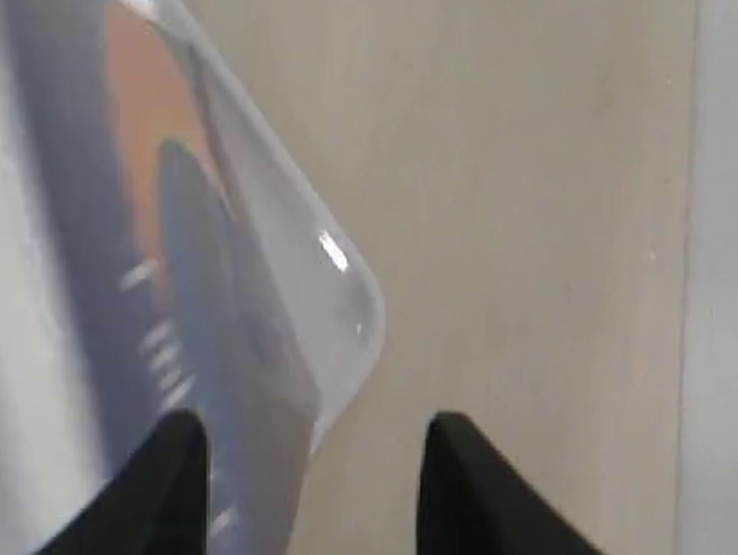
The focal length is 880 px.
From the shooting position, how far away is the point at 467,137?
0.45 m

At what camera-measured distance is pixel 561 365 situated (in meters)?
0.47

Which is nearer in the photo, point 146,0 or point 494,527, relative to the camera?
point 494,527

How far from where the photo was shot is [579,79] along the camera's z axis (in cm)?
51.9

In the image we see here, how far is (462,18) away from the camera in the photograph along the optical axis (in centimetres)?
45.2

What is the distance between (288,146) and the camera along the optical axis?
0.36m

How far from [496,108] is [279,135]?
0.488ft

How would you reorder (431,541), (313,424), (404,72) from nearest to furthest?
(431,541) < (313,424) < (404,72)

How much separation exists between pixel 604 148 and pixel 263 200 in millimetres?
257

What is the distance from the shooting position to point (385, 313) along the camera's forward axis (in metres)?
0.39

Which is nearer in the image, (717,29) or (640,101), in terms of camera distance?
(640,101)

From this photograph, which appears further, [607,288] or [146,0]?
[607,288]

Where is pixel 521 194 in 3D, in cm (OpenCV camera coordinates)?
(8.0, -4.4, 47.0)

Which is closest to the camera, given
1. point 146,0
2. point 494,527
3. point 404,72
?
point 494,527

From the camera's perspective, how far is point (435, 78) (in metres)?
0.43

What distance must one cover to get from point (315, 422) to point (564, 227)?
20.8cm

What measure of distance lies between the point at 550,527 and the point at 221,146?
27.2 centimetres

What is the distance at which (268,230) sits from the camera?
353 millimetres

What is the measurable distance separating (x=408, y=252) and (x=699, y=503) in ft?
0.82

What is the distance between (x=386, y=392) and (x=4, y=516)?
0.17 metres

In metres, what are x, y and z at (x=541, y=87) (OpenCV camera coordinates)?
(0.095, -0.106, 0.493)

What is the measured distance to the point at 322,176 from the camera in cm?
37.4

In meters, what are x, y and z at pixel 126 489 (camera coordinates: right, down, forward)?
(-0.025, 0.022, 0.093)
